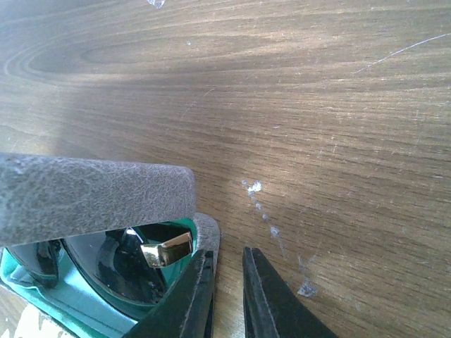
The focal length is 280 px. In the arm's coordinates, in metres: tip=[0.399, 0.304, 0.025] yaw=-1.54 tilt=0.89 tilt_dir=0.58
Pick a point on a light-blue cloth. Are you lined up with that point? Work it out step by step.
Light-blue cloth: at (72, 303)
Where the gripper would land, going straight down: (243, 263)
Gap right in the image ~ -0.092 m
Gap up in the image ~ -0.021 m
Image right, in the arm's axes = (cos(yaw), sin(yaw)) = (cos(-1.54), sin(-1.54)) = (0.031, -1.000)
Image up, in the arm's axes = (-sin(yaw), cos(yaw)) = (1.000, 0.031)
Move = gap right * image right + gap up * image up = -0.092 * (0.031, -1.000) + (-0.021) * (1.000, 0.031) = (-0.024, 0.091) m
Target = tip + move = (0.399, 0.304) + (-0.024, 0.091) = (0.375, 0.395) m
Length of the move = sqrt((-0.024)**2 + 0.091**2) = 0.094 m
Lined up (within 0.02 m)? 0.094 >= 0.02, so no
